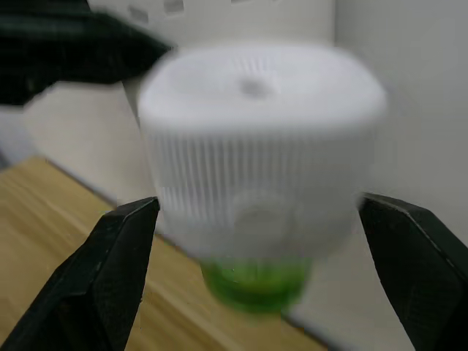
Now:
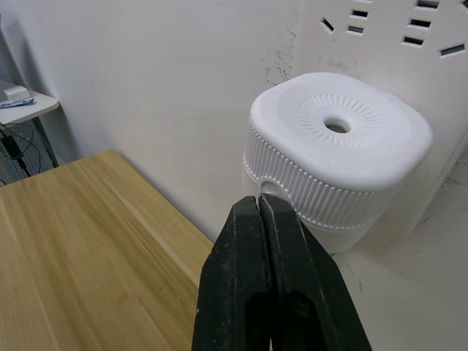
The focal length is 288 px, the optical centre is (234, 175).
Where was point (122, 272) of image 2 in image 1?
hidden
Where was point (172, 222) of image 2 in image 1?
hidden
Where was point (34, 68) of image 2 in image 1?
out of view
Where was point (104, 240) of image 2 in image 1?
[35, 248]
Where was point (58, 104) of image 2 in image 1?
out of view
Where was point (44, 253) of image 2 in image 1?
out of view
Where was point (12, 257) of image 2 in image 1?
out of view
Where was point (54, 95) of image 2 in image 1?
out of view
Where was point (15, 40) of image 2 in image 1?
out of view
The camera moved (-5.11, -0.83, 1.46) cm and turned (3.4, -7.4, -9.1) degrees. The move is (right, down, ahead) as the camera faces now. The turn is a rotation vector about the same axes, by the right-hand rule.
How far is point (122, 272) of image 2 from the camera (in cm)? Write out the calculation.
Same point in image 1: hidden, so can't triangulate
Depth by eye ≈ 34.9 cm
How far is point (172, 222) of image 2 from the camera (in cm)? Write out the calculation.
Same point in image 1: hidden, so can't triangulate
Depth by eye ≈ 42.1 cm
